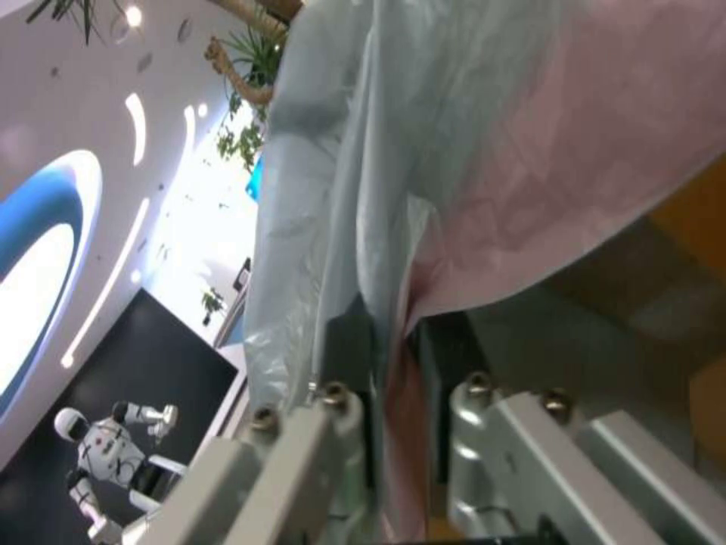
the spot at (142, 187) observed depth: 469.4 centimeters
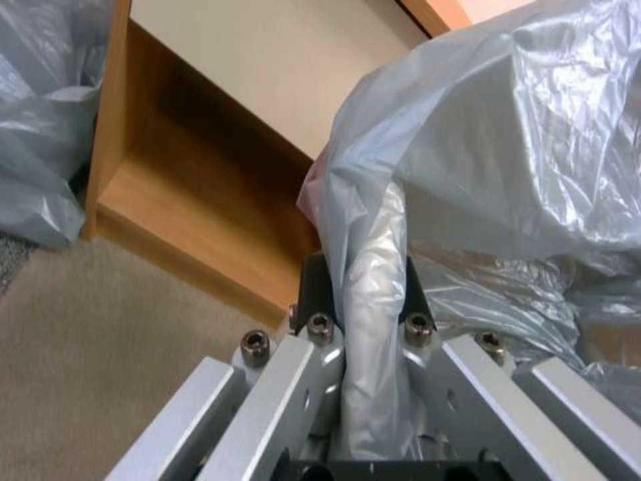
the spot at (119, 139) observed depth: 41.6 centimeters
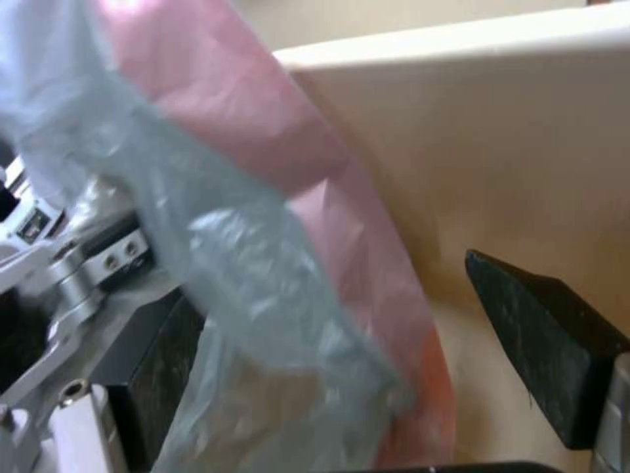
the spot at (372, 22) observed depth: 33.8 centimeters
